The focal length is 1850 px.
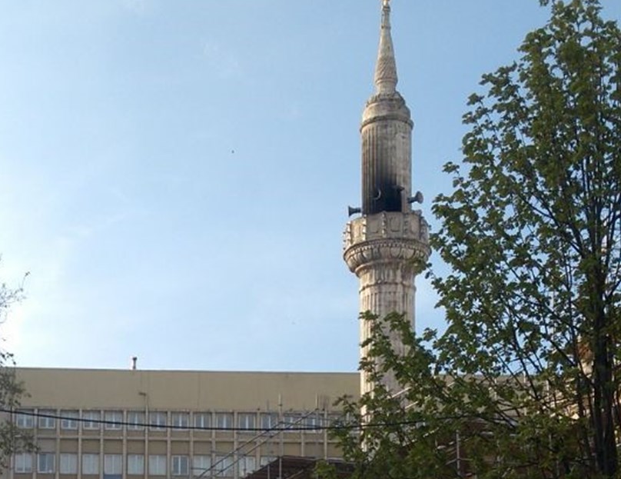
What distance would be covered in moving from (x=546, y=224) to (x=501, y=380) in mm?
2821

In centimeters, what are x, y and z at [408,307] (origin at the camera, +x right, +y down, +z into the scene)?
(323, 223, 6098)

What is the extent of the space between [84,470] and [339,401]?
52591 millimetres

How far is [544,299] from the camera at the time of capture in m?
24.8

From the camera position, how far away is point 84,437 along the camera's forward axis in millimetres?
79479

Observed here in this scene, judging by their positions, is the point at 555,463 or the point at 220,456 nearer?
the point at 555,463

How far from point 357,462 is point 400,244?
3480cm

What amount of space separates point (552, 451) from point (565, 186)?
11.9ft

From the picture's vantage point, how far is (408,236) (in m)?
60.7

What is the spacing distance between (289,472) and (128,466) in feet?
118

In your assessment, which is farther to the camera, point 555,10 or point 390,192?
point 390,192

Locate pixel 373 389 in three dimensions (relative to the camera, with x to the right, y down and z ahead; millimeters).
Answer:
(916, 2166, 26764)

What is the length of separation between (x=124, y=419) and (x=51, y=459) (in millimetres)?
3541

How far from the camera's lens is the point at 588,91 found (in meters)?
25.1

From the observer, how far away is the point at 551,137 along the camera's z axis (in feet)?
83.0

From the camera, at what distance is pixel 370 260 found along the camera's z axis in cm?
6161

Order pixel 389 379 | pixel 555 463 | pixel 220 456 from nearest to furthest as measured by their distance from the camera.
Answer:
pixel 555 463 → pixel 389 379 → pixel 220 456

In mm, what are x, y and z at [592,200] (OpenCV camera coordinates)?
(3809, -529, 24952)

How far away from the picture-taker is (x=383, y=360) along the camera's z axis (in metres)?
26.4

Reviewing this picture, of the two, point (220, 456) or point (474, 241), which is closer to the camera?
point (474, 241)

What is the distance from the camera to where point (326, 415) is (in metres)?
67.5

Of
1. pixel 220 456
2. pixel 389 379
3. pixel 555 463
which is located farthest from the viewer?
pixel 220 456

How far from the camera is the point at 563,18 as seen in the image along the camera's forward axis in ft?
86.2
